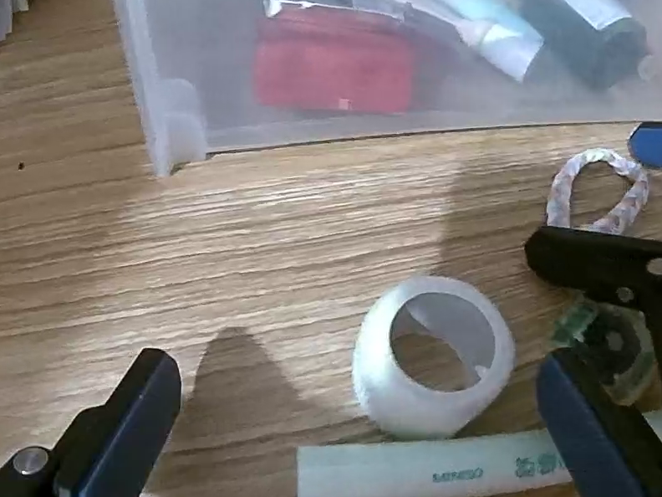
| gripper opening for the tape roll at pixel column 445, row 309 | 4.1 centimeters |
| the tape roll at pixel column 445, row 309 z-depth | 13.2 centimeters |
